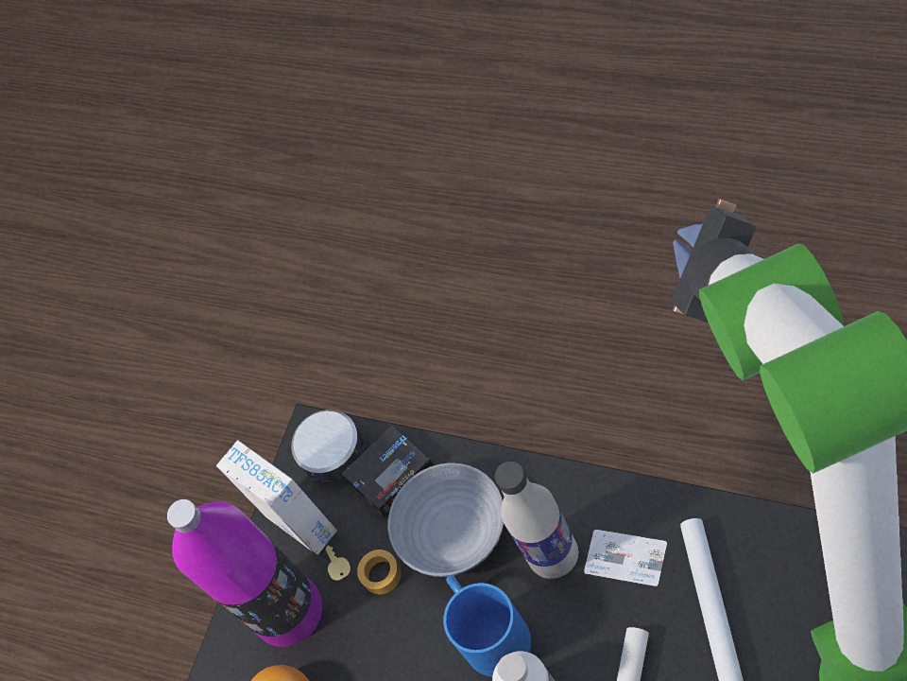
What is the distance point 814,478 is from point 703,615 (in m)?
0.553

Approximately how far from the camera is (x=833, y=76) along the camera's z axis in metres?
3.030

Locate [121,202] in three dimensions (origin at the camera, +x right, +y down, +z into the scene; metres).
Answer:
(-0.752, -0.311, 3.354)

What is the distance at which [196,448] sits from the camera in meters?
2.992

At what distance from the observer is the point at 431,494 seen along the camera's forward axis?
1.765m

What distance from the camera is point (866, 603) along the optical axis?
1256 mm

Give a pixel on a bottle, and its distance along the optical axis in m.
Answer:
[244,571], 1.554 m

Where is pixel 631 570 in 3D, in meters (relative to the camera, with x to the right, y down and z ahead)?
(0.201, 0.260, 1.672)

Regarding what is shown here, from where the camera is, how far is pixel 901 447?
8.600 feet

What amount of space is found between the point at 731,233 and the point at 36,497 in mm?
2088

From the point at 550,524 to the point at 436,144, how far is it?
5.733ft

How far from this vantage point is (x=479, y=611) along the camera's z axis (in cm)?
167.4

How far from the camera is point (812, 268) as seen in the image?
1157 mm

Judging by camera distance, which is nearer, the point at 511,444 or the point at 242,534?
the point at 242,534

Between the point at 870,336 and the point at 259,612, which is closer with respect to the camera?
the point at 870,336

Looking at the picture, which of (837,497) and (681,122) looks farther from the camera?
(681,122)

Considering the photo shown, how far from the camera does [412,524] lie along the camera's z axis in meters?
1.755

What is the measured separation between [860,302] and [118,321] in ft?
5.062
